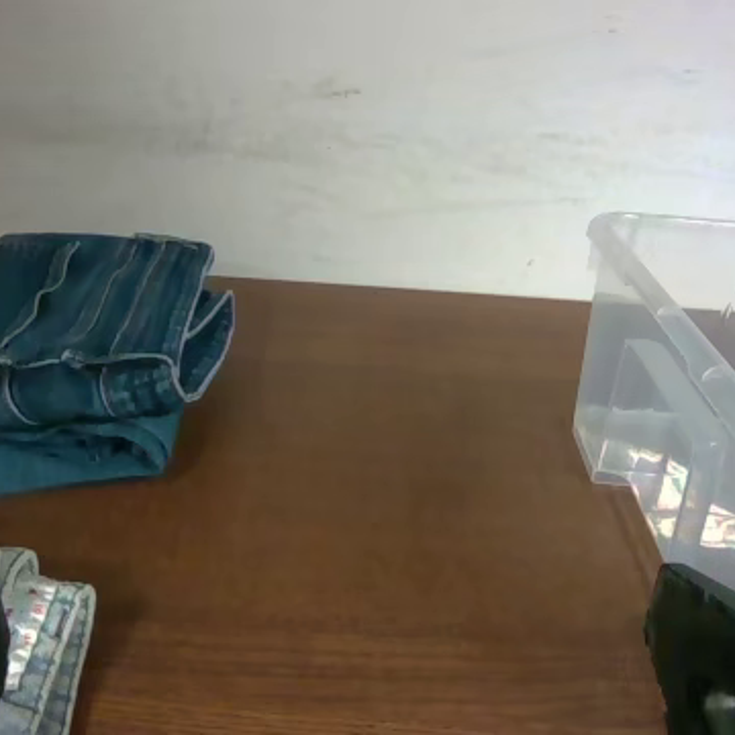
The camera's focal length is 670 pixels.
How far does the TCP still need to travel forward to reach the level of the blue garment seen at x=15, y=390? 0.235 m
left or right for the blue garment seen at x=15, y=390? left
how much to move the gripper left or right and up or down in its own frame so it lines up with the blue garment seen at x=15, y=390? 0.167 m to the left / 0.091 m down
